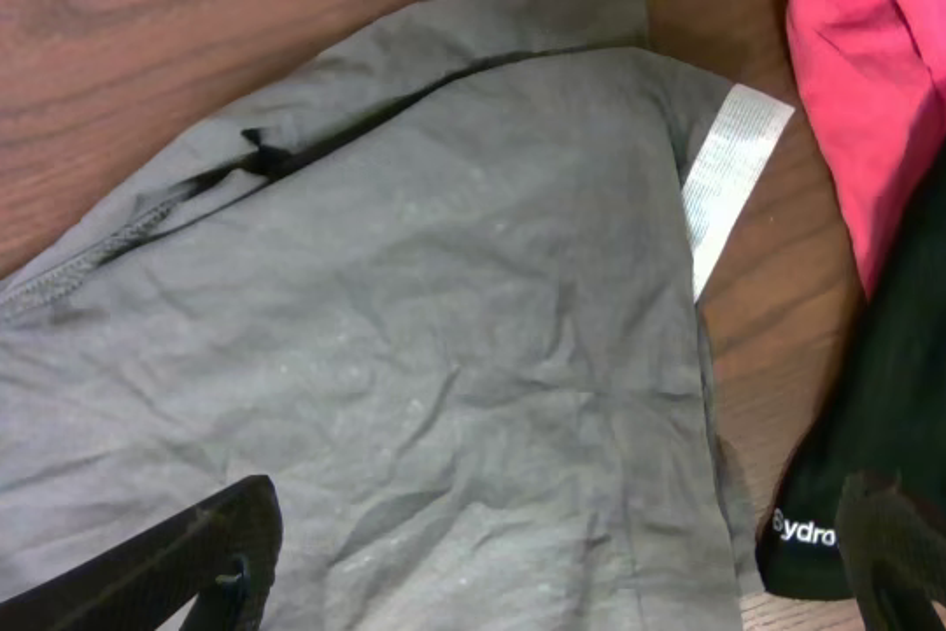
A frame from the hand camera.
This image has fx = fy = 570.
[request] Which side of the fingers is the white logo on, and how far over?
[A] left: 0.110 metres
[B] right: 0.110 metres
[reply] B
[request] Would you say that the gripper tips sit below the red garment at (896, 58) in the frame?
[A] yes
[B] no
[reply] A
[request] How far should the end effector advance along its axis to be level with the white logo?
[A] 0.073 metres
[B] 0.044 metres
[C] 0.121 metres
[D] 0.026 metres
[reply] C
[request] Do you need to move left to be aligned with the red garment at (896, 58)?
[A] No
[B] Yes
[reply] A
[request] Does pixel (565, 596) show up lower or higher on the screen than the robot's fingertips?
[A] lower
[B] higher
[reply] A
